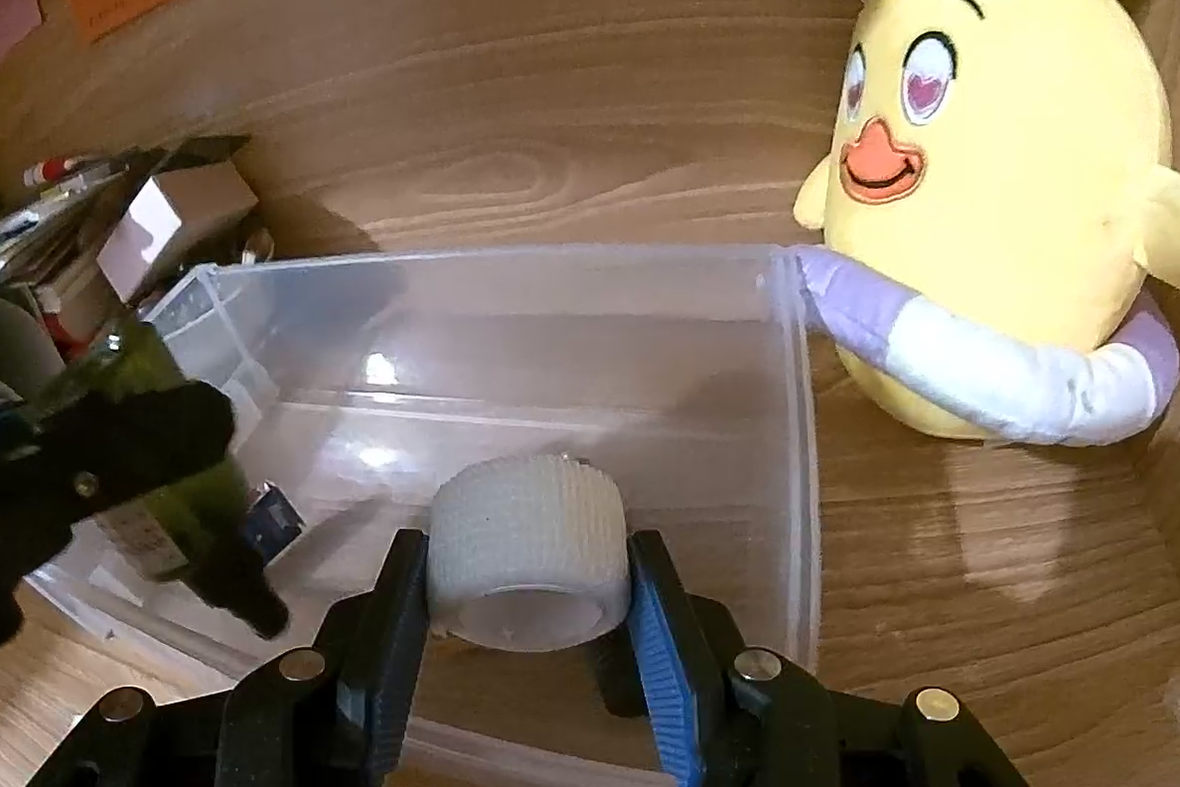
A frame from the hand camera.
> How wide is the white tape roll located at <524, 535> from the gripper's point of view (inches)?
Approximately 1.4 in.
